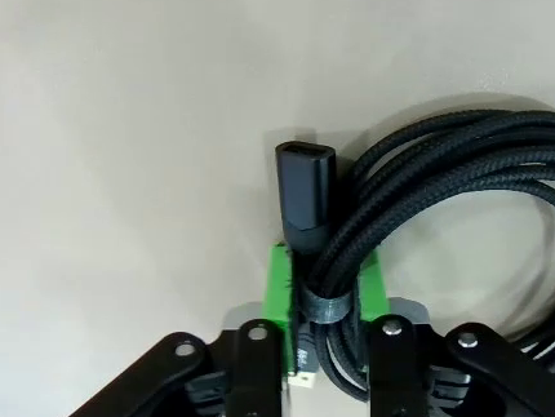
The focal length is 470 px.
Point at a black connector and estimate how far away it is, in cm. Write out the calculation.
Location: (307, 168)
Edge pixels: (280, 198), (334, 198)
Apparent size = 334 - 280 = 54 px
Real size: about 1.5 cm
Distance = focal length * real size / apparent size = 470 * 1.5 / 54 = 13.1 cm
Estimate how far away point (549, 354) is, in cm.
16.4
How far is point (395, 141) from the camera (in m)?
0.136
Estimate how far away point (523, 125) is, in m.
0.133
